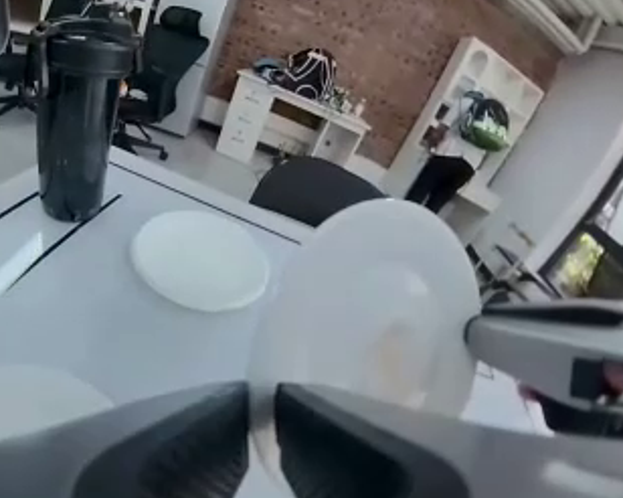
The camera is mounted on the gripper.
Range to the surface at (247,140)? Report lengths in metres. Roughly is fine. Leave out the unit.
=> 2.5
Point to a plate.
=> (391,302)
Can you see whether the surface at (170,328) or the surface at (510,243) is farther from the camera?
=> surface at (510,243)
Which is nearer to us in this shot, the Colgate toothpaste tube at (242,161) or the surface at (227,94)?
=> not visible
